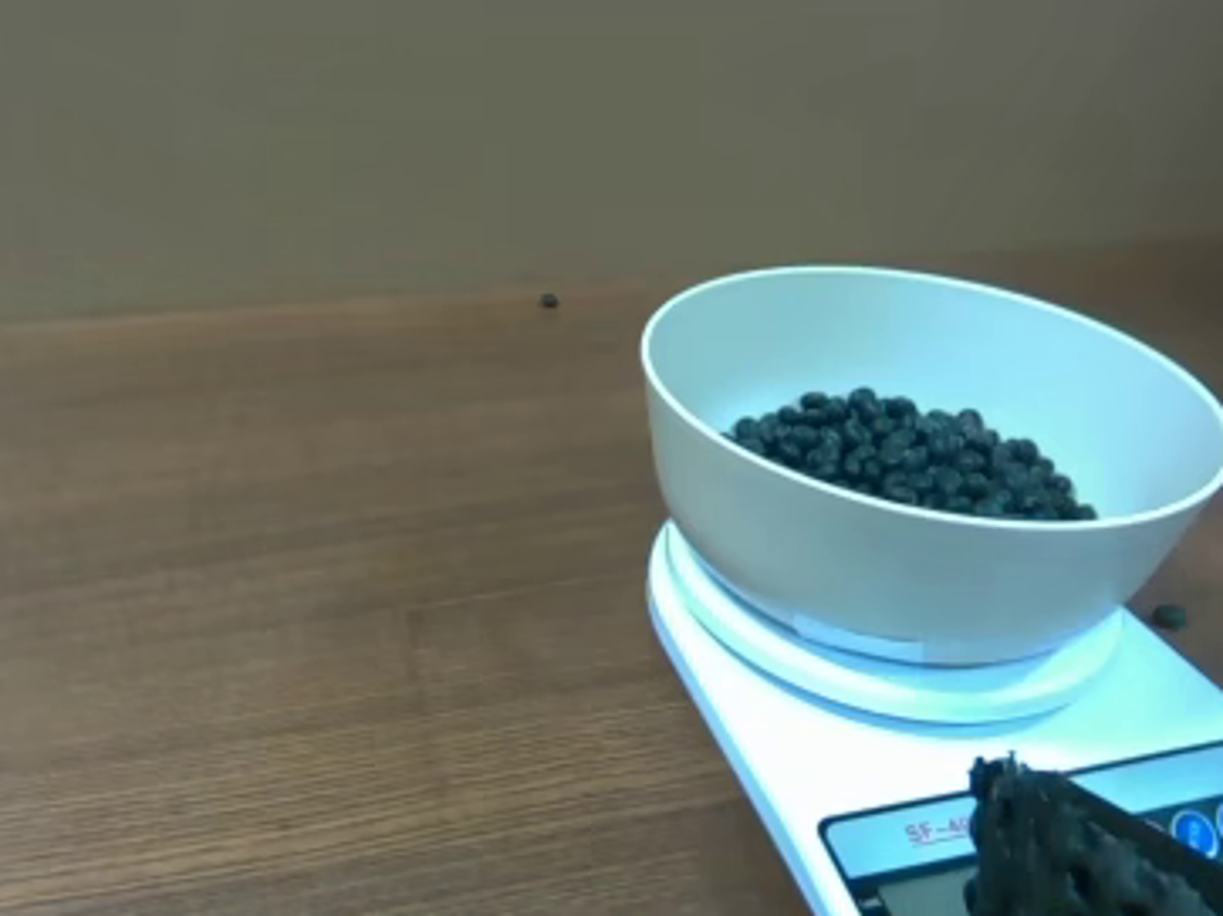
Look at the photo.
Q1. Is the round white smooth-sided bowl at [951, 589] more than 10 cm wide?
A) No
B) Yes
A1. B) Yes

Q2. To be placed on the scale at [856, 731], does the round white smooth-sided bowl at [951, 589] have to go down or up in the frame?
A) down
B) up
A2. A) down

